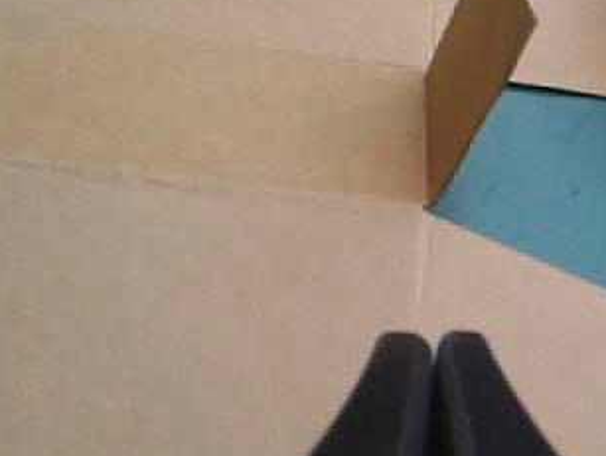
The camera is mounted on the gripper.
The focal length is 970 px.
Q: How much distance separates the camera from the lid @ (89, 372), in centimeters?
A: 34.6 cm or so.
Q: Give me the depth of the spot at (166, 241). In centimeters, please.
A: Its depth is about 37.6 cm.
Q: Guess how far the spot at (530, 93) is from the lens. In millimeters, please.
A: Somewhere near 432 mm.
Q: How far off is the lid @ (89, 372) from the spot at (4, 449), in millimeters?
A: Looks like 34 mm.
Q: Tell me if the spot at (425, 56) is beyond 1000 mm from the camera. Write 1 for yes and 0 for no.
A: 0
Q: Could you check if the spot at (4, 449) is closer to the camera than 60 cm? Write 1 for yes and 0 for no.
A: 1
